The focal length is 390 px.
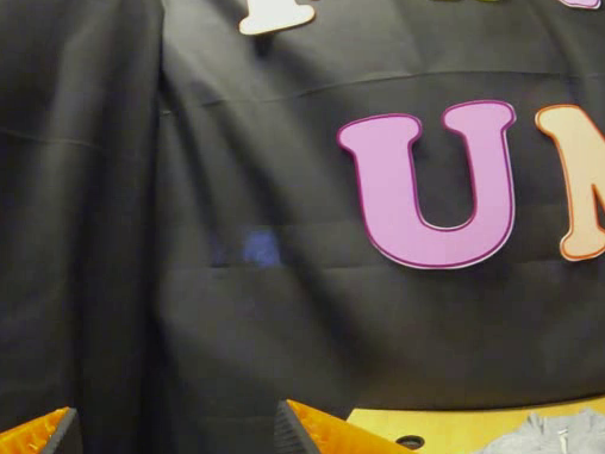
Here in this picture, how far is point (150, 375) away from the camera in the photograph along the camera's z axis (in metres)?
0.673

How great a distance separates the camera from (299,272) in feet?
2.367

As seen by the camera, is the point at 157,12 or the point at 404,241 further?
the point at 157,12

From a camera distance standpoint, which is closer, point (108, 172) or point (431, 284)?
point (108, 172)

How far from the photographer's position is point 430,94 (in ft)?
2.162

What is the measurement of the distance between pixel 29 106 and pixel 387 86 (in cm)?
61.8

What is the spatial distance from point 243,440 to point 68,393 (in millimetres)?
456

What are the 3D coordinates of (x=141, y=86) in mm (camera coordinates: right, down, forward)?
(-310, -336, 684)

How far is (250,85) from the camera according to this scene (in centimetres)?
76.3

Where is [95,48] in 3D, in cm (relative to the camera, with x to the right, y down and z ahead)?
(-33.3, -36.9, 53.1)

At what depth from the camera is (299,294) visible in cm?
72.0

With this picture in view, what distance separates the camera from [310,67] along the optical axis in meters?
0.732

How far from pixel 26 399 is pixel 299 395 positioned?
0.522m

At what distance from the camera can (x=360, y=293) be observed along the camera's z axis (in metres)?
0.693

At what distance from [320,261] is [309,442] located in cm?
60.4

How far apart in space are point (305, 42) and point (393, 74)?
0.675ft

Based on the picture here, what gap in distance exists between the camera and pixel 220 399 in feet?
2.338

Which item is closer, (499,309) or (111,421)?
(111,421)

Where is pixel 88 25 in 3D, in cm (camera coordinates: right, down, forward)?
(-34.8, -42.8, 52.2)

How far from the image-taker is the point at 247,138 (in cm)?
75.8

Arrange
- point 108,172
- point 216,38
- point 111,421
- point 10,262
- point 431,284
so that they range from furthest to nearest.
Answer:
point 216,38
point 431,284
point 108,172
point 111,421
point 10,262

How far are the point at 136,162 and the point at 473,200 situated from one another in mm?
618

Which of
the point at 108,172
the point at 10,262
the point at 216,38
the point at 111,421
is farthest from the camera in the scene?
the point at 216,38
